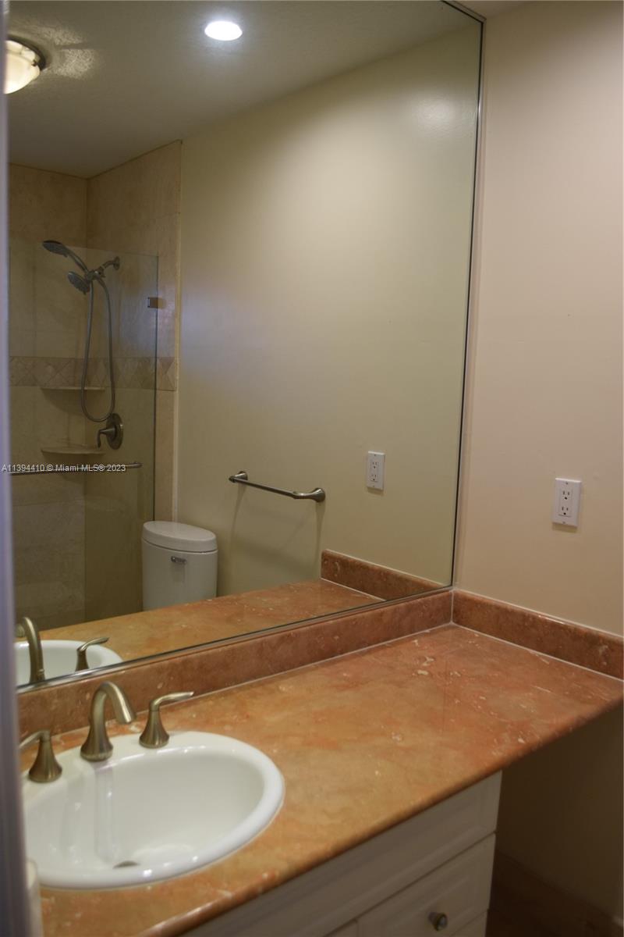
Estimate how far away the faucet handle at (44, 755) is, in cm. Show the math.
Endpoints: (32, 733), (48, 783)
Real size ≈ 8.5 cm
Size in pixels = √((48 - 32)² + (783 - 733)²) = 52 px
Focal length ≈ 700 px
Depth = focal length · real size / size in pixels = 700 · 8.5 / 52 = 114.4 cm
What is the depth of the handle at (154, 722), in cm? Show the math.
Endpoints: (179, 692), (147, 748)
Real size ≈ 11.9 cm
Size in pixels = √((179 - 147)² + (748 - 692)²) = 64 px
Depth = focal length · real size / size in pixels = 700 · 11.9 / 64 = 130.2 cm
